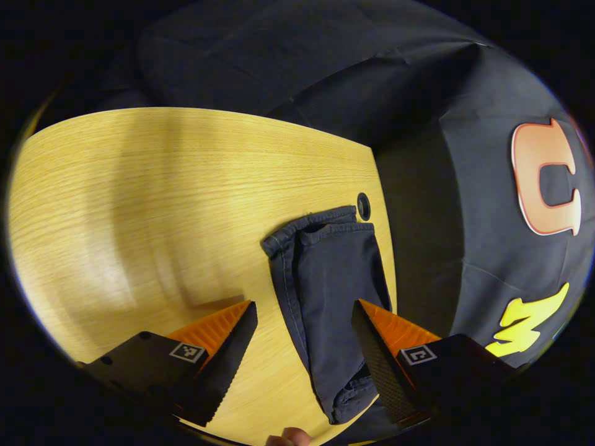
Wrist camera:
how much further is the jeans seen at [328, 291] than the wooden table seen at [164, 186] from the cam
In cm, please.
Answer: 10 cm.
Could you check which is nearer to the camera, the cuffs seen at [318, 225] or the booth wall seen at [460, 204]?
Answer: The cuffs.
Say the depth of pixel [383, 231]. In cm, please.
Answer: 38 cm.
